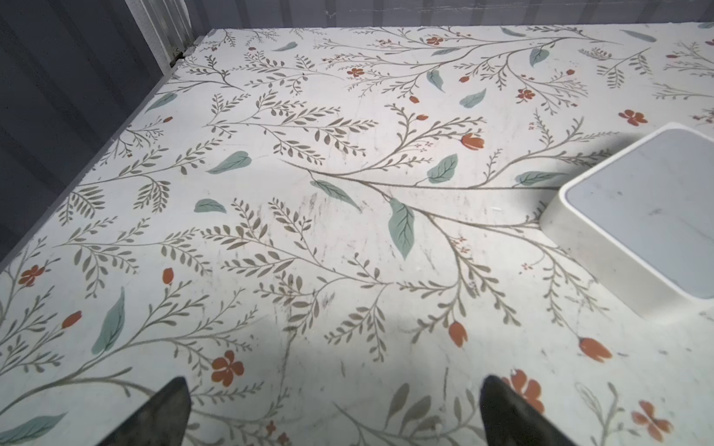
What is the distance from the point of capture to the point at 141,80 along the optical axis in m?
0.346

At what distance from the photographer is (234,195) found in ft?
0.623

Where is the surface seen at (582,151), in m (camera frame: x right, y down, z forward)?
(0.149, -0.045, 0.209)

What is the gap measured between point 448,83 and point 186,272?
0.244m

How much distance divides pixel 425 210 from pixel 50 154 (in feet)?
1.098

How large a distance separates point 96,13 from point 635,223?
47.3 cm

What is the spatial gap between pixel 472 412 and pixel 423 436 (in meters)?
0.022

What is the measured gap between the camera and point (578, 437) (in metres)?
0.118

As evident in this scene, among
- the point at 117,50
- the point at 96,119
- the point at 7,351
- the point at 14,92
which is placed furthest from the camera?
the point at 117,50

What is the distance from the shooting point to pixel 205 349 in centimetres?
13.4

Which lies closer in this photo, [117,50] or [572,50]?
[572,50]

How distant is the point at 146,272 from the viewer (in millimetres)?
158

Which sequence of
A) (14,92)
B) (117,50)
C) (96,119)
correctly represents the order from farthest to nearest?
(117,50) > (96,119) > (14,92)

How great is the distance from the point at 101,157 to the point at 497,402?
0.955ft

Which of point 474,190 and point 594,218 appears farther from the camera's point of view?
point 474,190

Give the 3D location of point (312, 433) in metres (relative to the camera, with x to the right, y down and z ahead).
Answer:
(-0.019, 0.080, 0.116)

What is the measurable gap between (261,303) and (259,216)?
0.055m

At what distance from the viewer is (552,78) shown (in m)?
0.258

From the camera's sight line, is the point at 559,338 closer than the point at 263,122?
Yes

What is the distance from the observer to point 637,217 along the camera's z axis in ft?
0.505

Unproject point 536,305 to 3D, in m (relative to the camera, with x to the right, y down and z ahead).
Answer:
(0.086, 0.037, 0.148)

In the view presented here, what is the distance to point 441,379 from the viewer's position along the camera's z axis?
12.9cm

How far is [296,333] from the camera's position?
139 millimetres
